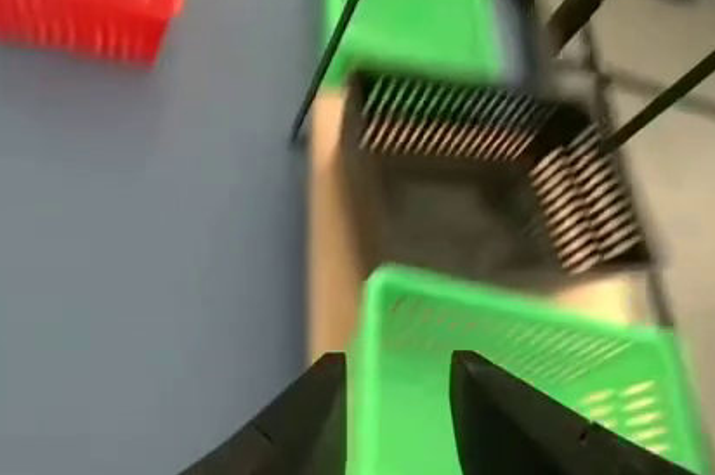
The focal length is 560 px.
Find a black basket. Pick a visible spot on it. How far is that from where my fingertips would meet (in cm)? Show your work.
Where the fingertips would meet: pixel (396, 376), depth: about 10.9 cm
Black basket: pixel (491, 196), depth: about 34.2 cm
Forward = object depth - fingertip depth = 34.2 - 10.9 = 23.3 cm
Right of the fingertips: about 8.1 cm
Down from the fingertips: about -7.0 cm
Total distance = sqrt(forward^2 + right^2 + down^2) = sqrt(23.3^2 + 8.1^2 + (-7.0)^2) = 25.6 cm
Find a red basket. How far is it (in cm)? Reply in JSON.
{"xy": [87, 7], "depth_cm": 29.4}
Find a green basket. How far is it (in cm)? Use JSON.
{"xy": [604, 366], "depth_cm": 27.0}
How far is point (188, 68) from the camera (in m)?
0.349
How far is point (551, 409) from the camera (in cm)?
7.8
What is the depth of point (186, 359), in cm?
28.2
